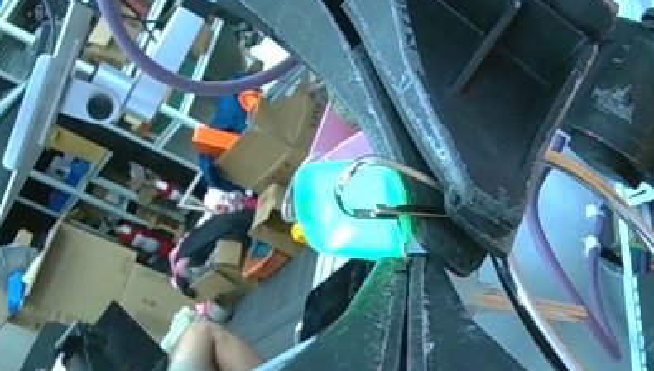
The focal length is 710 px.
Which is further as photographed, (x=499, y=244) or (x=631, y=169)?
(x=631, y=169)

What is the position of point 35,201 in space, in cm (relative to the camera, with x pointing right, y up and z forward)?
(-176.1, -9.6, 457.4)

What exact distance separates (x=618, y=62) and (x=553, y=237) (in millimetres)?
222

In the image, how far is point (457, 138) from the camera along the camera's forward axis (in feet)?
0.459

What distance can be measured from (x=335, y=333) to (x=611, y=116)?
0.996ft

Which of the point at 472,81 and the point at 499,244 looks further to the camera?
the point at 472,81

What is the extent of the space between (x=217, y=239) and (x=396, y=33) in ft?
11.117

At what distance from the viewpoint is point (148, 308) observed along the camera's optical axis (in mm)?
4013

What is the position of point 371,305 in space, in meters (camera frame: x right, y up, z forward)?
(0.007, -0.019, 0.112)

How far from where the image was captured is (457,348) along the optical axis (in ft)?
0.300

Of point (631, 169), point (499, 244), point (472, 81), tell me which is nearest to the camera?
point (499, 244)

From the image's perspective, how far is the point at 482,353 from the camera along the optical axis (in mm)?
90

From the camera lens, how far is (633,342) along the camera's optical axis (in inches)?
17.20

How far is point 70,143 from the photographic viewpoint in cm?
464.4

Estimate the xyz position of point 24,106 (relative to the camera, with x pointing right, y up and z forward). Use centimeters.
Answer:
(-20.1, 5.3, 50.2)

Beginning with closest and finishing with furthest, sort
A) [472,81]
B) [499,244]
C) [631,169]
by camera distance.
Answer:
[499,244], [472,81], [631,169]

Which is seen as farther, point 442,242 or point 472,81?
point 472,81

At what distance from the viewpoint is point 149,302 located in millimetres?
4020

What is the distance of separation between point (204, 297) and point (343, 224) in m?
3.652

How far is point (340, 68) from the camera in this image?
0.170 metres

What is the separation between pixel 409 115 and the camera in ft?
0.484

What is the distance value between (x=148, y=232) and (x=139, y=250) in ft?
0.488

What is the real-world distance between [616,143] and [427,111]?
0.835 ft
